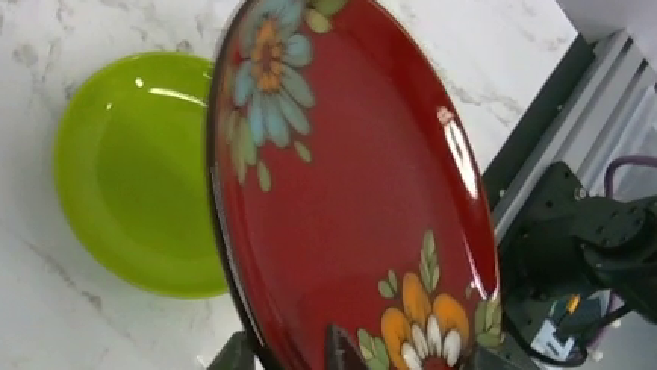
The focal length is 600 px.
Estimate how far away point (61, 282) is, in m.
0.329
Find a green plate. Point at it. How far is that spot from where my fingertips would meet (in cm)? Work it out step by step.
Where the fingertips would meet: pixel (289, 340), depth ~ 14.9 cm
Green plate: pixel (130, 181), depth ~ 35.0 cm
Ahead = object depth - fingertip depth = 35.0 - 14.9 = 20.1 cm
Right of the fingertips ~ -9.6 cm
Down from the fingertips ~ -6.8 cm
Straight-line distance = sqrt(ahead**2 + right**2 + down**2) = sqrt(20.1**2 + (-9.6)**2 + (-6.8)**2) = 23.3 cm
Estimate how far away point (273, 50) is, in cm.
17.4
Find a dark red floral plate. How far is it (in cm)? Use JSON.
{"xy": [353, 222], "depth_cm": 19.1}
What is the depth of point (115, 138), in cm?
34.7
